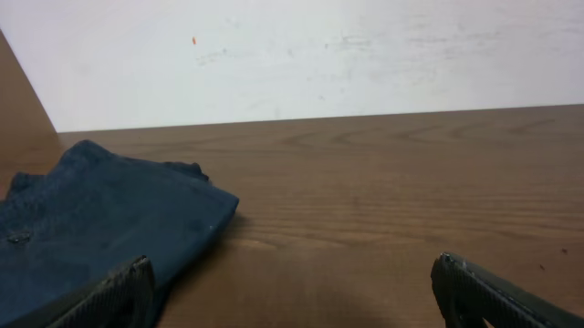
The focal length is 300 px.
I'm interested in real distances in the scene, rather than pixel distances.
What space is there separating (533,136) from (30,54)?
92.5 centimetres

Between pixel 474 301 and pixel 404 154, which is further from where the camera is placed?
pixel 404 154

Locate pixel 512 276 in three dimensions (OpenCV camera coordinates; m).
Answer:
(0.200, 0.103, 0.269)

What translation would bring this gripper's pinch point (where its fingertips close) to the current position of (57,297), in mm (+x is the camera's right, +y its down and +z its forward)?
(-151, 51, 92)

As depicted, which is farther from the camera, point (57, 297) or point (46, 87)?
point (46, 87)

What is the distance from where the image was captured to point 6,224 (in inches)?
11.63

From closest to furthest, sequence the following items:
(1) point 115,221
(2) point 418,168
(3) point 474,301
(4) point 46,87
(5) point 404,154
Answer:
(3) point 474,301, (1) point 115,221, (2) point 418,168, (5) point 404,154, (4) point 46,87

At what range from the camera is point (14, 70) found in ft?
1.862

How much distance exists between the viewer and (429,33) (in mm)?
526

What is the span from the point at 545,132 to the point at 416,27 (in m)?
0.281

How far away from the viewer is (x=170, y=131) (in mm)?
606

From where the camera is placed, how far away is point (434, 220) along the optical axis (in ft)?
1.106

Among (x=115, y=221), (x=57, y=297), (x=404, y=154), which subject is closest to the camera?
(x=57, y=297)

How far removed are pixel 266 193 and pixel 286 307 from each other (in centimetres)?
17.0

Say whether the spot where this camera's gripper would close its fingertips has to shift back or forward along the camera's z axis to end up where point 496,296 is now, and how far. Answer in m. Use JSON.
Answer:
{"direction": "back", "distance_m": 0.029}

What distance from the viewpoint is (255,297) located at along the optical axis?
26.9cm

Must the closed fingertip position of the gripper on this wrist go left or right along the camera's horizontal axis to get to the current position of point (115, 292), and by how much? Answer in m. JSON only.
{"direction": "left", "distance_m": 0.045}

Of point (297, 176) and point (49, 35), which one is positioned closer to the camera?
point (297, 176)

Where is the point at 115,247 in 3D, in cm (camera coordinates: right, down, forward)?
(-14.3, 6.6, 23.6)

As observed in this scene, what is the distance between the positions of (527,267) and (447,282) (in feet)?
0.873

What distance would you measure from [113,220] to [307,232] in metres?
0.194

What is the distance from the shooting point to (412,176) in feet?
1.356

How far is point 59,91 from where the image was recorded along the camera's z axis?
60.0 centimetres

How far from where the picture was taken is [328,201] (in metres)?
0.379

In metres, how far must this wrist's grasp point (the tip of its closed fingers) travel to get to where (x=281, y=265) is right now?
0.215

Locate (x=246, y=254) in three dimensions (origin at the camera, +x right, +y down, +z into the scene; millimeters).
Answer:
(-50, 95, 313)

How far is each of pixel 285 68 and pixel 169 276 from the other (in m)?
0.433
